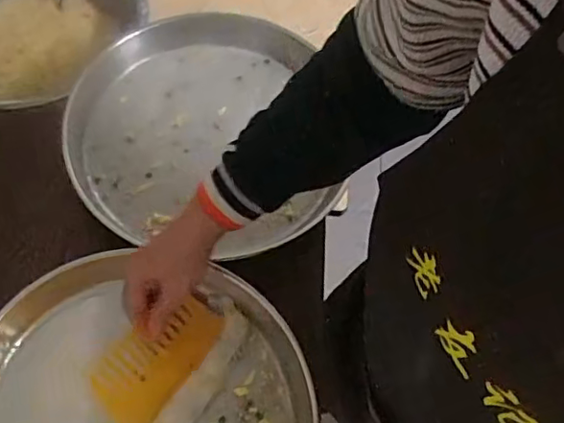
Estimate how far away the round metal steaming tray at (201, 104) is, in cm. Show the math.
Edge pixels: (72, 185), (343, 187)
Real size ≈ 33.3 cm
Apparent size = √((343 - 72)² + (187 - 185)²) = 271 px
Focal length ≈ 570 px
Depth = focal length · real size / apparent size = 570 · 33.3 / 271 = 70.0 cm
